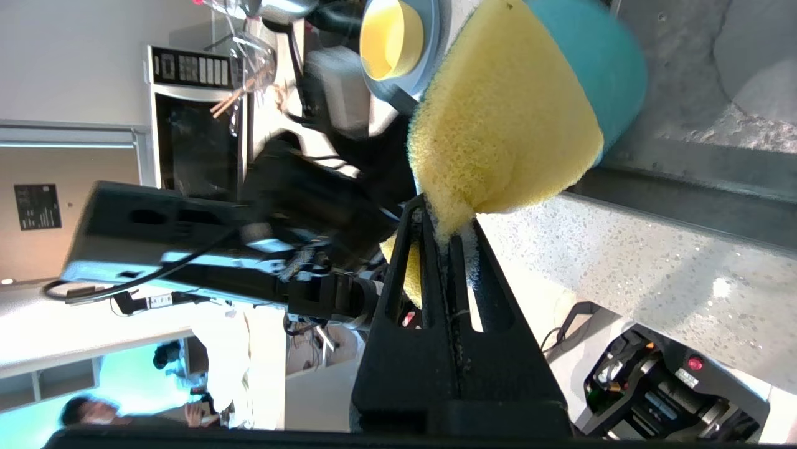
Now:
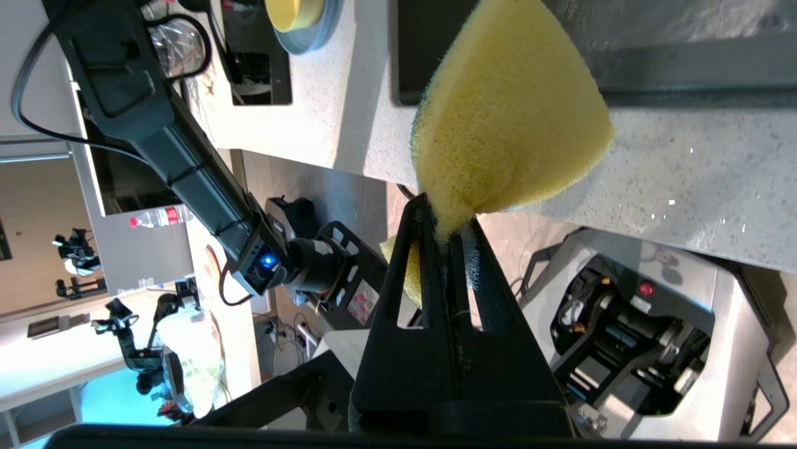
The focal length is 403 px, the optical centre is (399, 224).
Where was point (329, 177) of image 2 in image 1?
hidden
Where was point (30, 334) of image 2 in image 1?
[66, 298]
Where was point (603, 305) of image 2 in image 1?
[643, 370]
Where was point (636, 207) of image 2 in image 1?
[747, 343]
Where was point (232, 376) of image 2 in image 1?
[256, 377]
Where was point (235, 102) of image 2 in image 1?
[304, 124]
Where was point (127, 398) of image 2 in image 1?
[143, 371]
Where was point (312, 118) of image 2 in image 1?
hidden
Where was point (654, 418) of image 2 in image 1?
out of view
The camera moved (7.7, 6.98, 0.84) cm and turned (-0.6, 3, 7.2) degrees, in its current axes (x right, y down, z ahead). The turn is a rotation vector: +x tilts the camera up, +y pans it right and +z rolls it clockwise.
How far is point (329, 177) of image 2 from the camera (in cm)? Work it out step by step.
Same point in image 1: hidden, so can't triangulate
Depth ≈ 236.8 cm
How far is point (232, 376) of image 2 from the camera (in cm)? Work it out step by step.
Same point in image 1: (256, 377)
Lens distortion: small
With the camera's turn undone = (256, 377) rotated by (0.6, -3, -7.2) degrees = (253, 393)
Parallax in x = 253 − 232 = 21 px
Pixels from centre = 253 − 399 = -146 px
Depth = (focal length × move right − pixels from centre × move ahead) ÷ parallax = (403 × 7.7 − (-146) × 0.84) ÷ 21 = (3103.1 − (-122.64)) ÷ 21 = 3225.74 ÷ 21 = 153.6 cm
